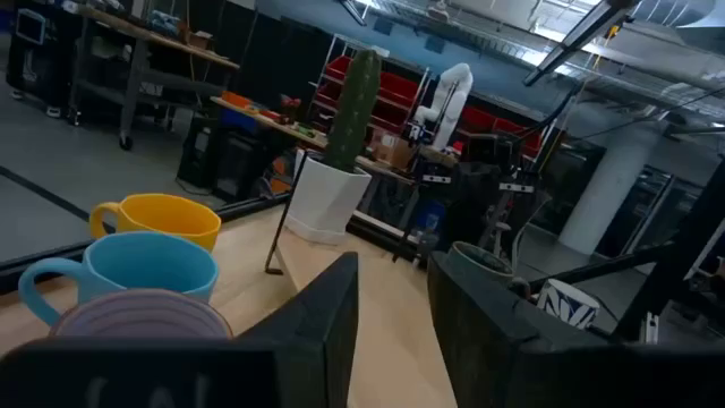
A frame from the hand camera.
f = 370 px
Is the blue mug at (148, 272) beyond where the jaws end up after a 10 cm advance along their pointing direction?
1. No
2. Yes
2
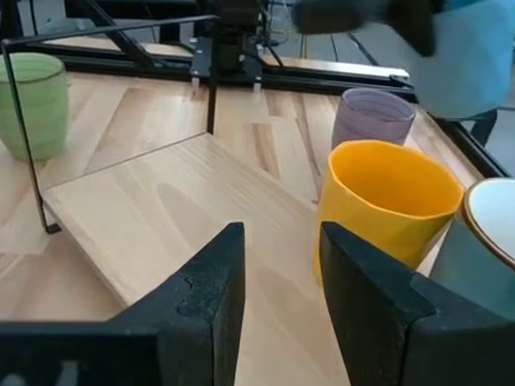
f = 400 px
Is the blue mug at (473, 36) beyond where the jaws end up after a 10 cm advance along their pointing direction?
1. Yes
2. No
1
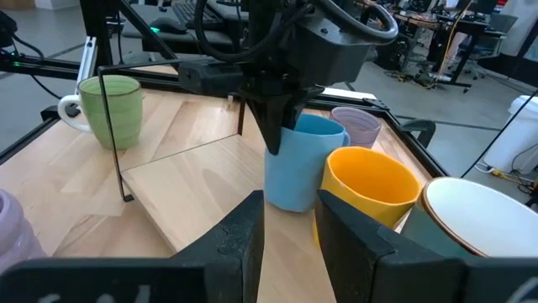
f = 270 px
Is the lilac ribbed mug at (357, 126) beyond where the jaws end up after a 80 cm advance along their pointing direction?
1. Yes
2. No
2
